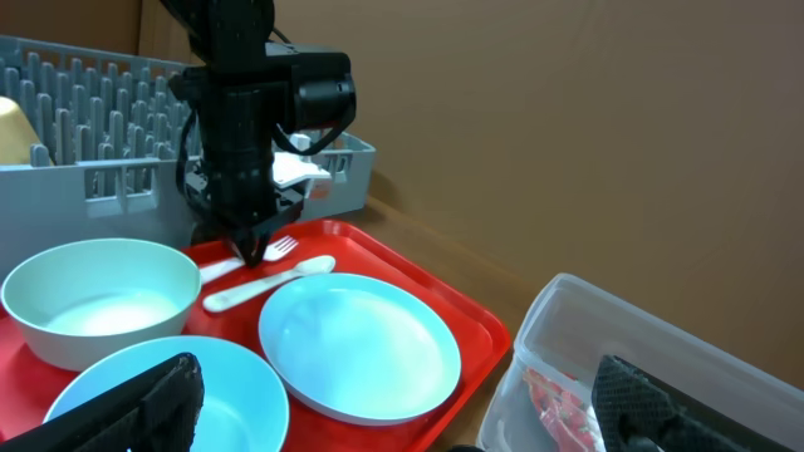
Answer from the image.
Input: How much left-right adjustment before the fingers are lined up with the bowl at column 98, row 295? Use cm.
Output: left by 24.8
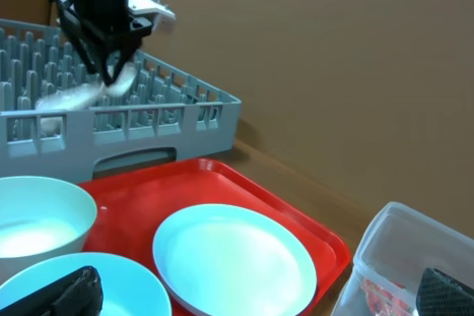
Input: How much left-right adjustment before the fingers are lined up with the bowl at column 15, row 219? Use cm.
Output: left by 25.0
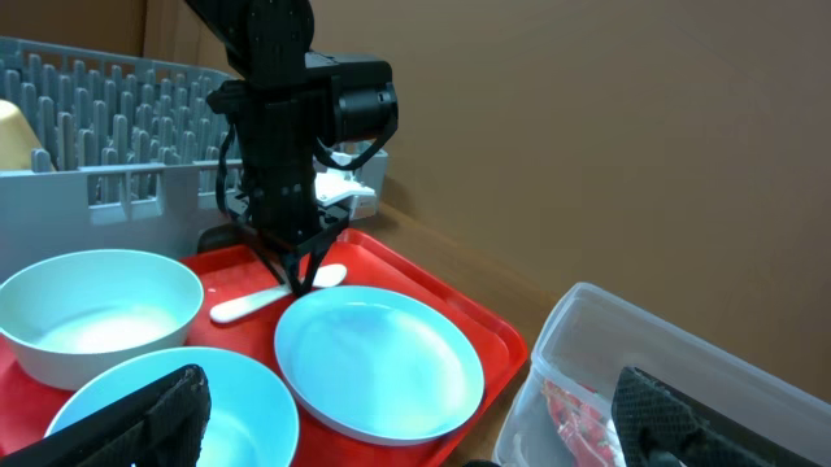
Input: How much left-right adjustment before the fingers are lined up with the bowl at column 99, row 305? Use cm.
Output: left by 24.9
